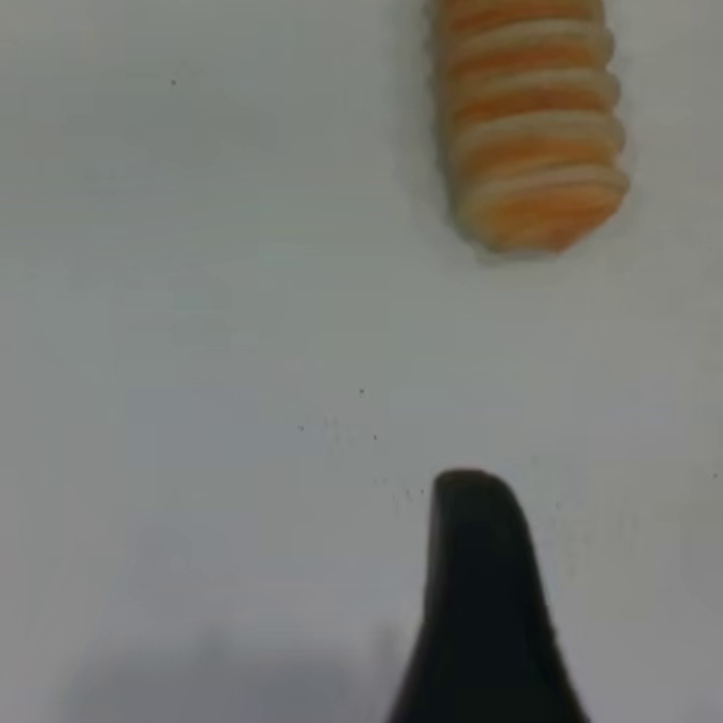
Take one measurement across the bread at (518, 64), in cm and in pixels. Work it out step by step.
Actual span ≈ 6.6 cm
Edges: (432, 73), (613, 55)
Span in the image = sqrt((613 - 432)^2 + (73 - 55)^2) = 182 px
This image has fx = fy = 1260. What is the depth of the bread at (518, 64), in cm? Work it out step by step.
Distance = focal length * actual span / span in the image = 1260 * 6.6 / 182 = 45.7 cm
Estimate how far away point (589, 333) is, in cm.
46.3
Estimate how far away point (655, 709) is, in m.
0.42
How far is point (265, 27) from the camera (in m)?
0.50
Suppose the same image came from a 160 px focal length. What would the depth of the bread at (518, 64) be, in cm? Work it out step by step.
Distance = focal length * actual span / span in the image = 160 * 6.6 / 182 = 5.8 cm
